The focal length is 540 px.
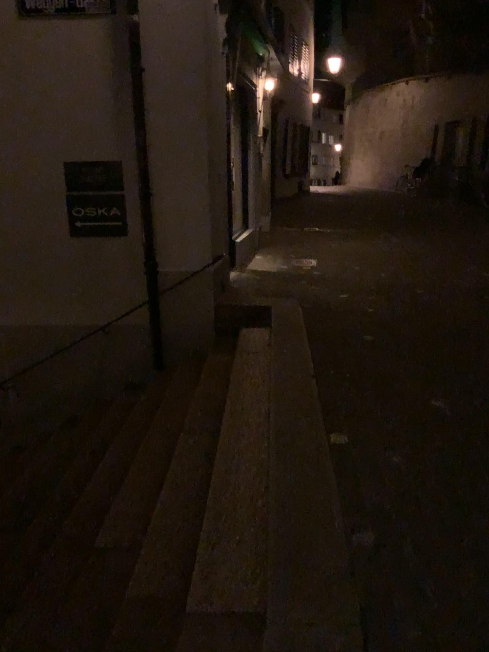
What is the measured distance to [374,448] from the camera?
2.65 metres

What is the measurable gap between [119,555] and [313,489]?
1.08 metres

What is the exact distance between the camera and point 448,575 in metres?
1.83

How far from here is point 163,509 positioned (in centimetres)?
281

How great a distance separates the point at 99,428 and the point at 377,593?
3515 mm

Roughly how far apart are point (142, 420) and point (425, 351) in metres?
2.28

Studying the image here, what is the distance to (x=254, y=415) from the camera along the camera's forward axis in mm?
3359

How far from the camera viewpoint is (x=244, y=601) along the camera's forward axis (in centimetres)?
194

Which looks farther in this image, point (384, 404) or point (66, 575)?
point (384, 404)

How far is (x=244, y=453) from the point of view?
2.95 m

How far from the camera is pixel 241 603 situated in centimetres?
193

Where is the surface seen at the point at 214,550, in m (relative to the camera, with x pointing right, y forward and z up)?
(-0.12, 2.21, -0.95)

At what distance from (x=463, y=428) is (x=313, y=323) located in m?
1.97

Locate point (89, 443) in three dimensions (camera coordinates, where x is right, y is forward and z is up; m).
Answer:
(-1.32, 4.60, -1.06)

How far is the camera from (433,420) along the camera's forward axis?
2969 millimetres

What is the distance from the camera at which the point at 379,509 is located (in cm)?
218

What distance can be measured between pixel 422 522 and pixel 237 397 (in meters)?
1.84

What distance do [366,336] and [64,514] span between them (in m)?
2.60

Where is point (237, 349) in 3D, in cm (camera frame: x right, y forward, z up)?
(-6, 491, -27)
